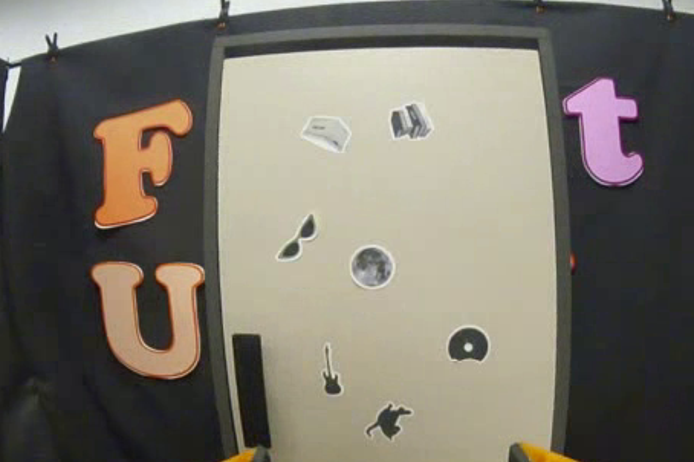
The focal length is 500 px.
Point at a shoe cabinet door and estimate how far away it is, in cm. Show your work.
Location: (392, 318)
Endpoints: (220, 318), (569, 313)
Span in pixels = sqrt((569 - 220)^2 + (318 - 313)^2) = 349 px
Actual span: about 35.0 cm
Depth = focal length * actual span / span in pixels = 500 * 35.0 / 349 = 50.1 cm
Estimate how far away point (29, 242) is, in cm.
99.4
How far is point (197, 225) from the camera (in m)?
0.995
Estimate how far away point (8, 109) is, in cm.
103.4
